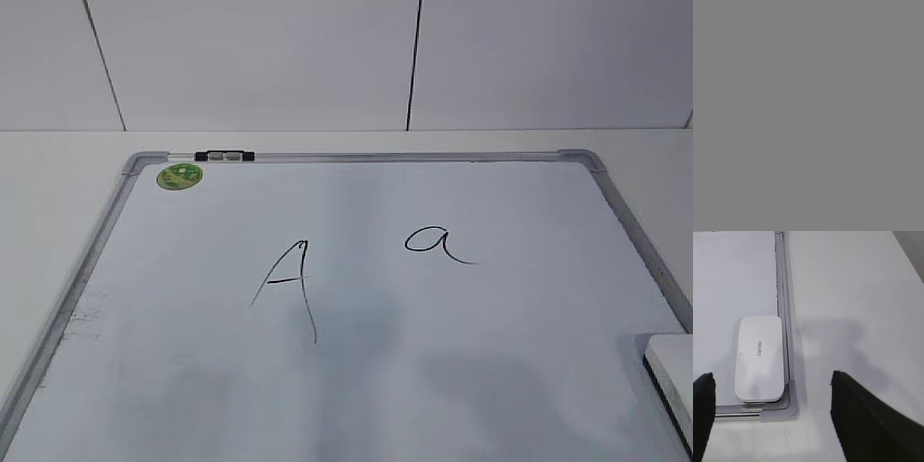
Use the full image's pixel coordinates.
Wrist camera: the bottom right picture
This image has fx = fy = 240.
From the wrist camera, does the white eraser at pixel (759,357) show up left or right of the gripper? left
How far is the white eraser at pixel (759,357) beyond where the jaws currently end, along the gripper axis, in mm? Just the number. 173
